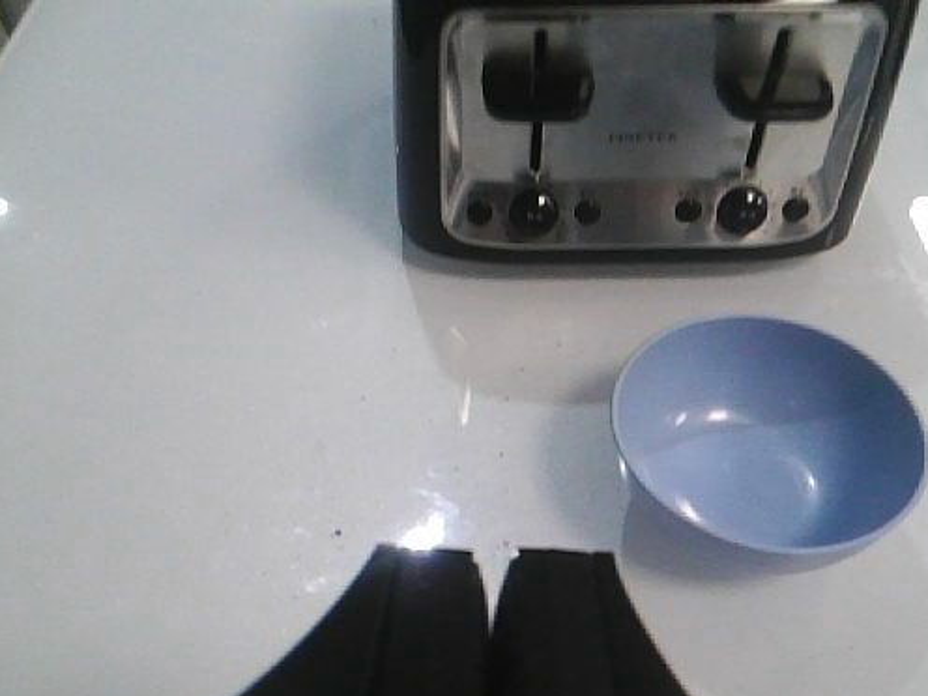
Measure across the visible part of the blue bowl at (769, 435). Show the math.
Real size ~ 13.2 cm
Edge pixels: (618, 385), (922, 486)
Size in the image = sqrt((922 - 618)**2 + (486 - 385)**2) = 320 px
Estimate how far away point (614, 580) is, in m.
0.11
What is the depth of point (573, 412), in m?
0.48
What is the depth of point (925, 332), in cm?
51.4
